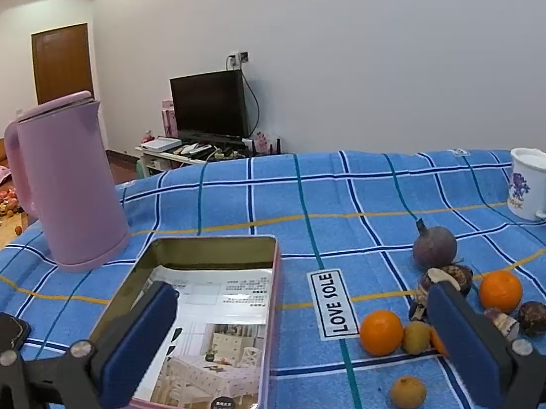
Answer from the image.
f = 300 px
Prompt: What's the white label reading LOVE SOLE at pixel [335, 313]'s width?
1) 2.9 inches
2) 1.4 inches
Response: 2

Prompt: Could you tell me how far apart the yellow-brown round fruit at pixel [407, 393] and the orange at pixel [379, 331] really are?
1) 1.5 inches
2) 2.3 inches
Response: 2

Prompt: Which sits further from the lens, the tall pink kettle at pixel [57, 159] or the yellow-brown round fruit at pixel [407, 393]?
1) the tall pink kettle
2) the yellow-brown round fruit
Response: 1

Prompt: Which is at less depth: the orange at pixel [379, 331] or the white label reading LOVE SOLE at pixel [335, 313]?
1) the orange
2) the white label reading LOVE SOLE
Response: 1

